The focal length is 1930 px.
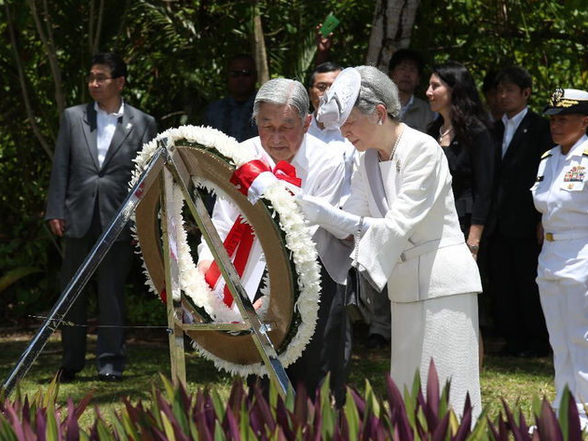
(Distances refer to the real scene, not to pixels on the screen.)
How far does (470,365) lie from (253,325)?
38.6 inches

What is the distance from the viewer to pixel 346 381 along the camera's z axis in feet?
28.3

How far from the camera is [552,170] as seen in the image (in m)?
11.4

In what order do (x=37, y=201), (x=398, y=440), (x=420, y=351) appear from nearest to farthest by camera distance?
1. (x=398, y=440)
2. (x=420, y=351)
3. (x=37, y=201)

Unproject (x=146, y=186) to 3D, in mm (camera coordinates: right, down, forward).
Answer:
(-588, -134, 7699)

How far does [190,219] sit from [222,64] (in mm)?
1597

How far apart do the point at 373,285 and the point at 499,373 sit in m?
6.17

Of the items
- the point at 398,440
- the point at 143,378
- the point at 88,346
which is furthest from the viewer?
the point at 88,346

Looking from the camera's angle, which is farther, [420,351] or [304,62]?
[304,62]

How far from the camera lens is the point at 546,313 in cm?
1134

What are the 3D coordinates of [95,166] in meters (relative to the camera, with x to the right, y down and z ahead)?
(-1.41, -0.38, 13.72)

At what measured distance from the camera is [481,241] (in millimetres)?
14711

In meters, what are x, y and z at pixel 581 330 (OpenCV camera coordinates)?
(1.64, 0.63, 11.03)

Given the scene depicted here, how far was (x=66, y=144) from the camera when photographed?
45.2 ft

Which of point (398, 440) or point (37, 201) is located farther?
point (37, 201)

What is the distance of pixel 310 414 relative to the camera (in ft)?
18.2

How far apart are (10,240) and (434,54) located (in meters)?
4.94

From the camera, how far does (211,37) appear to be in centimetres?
1934

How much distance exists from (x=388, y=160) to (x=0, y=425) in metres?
2.72

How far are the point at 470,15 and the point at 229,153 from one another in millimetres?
11995

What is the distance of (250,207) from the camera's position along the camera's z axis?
757 cm

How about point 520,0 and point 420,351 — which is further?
point 520,0

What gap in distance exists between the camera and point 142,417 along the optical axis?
5.67 meters
